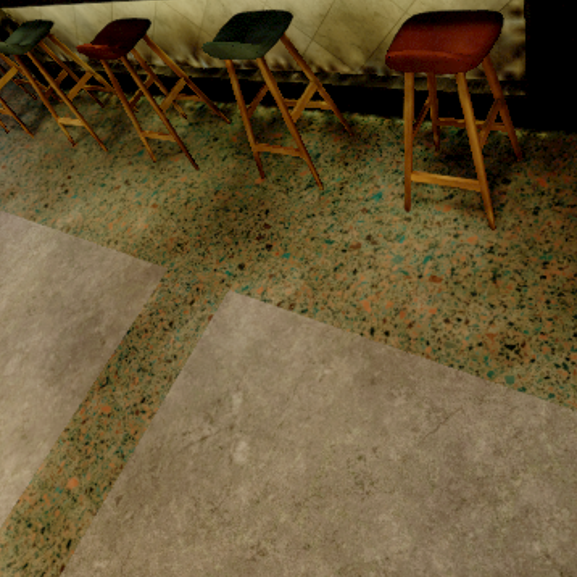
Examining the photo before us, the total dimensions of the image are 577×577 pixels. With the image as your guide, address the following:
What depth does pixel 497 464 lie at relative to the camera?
2.02 m

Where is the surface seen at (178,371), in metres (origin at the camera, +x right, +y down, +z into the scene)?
(-0.59, 0.43, 2.78)

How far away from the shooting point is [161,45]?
377 centimetres

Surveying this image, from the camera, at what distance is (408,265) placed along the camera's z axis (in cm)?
258

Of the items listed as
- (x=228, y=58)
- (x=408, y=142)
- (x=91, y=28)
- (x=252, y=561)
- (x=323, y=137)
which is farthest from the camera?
(x=91, y=28)

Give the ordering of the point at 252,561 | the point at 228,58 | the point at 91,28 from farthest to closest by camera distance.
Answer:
the point at 91,28, the point at 228,58, the point at 252,561

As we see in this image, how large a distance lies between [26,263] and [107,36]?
171cm

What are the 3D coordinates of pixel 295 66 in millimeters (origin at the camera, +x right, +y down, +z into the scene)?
(47, -1452, 3287)

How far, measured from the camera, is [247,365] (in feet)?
8.66

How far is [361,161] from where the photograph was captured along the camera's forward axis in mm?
3024

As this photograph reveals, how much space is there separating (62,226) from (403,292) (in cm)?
263

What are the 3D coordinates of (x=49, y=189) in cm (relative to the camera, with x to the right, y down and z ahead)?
(-193, -81, 411)

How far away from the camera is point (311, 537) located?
214 cm

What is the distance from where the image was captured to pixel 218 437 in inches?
98.5

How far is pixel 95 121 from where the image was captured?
437cm

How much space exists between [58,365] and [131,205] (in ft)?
3.91

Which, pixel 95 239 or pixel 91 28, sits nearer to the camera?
pixel 95 239

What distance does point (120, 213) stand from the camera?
3.62 metres

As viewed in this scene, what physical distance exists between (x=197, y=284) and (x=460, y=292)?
1.47m

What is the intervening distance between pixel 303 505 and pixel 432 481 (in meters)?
0.54

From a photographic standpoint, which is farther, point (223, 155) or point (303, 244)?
point (223, 155)

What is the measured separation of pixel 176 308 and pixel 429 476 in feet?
5.37

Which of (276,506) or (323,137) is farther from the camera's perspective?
(323,137)
